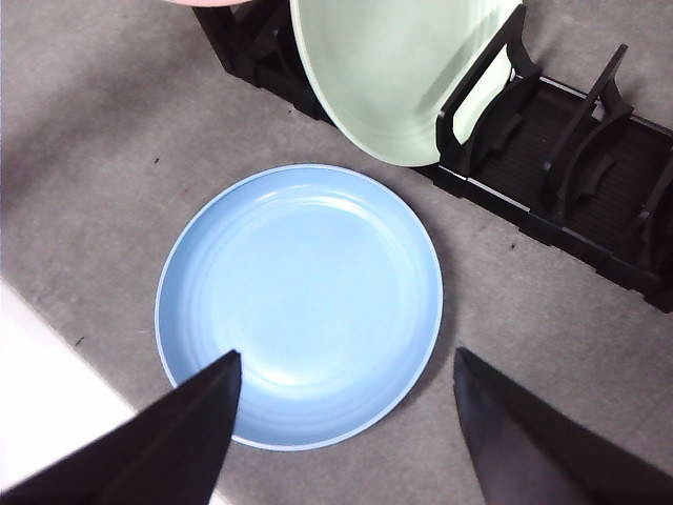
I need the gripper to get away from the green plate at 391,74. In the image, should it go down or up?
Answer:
down
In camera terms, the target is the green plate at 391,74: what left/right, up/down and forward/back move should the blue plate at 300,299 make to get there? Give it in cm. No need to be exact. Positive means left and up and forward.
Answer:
(-7, 16, -1)
